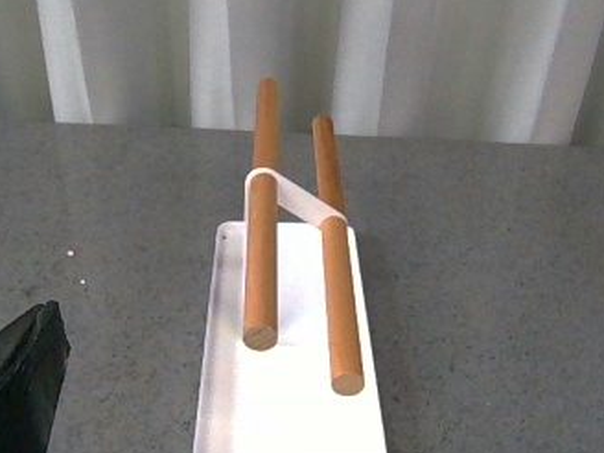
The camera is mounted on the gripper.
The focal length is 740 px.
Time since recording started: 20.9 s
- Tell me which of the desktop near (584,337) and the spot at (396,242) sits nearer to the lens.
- the desktop near (584,337)
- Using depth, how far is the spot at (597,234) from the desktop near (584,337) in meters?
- ~0.137 metres
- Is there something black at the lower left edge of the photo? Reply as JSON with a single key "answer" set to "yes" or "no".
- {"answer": "yes"}
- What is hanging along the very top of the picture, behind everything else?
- It is a pale curtain hanging in folds.
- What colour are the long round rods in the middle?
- The rods are orange-brown.
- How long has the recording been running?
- 20.9 s
